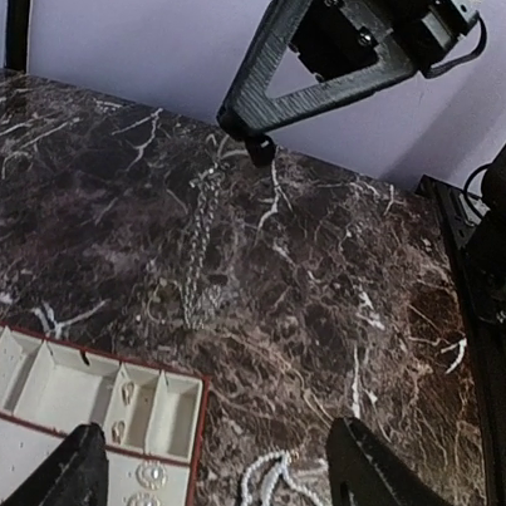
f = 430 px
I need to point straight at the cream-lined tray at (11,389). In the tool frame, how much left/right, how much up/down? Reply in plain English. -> The gripper should go 114 millimeters left and 89 millimeters down.
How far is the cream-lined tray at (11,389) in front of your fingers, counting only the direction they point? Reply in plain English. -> Around 91 millimeters forward.
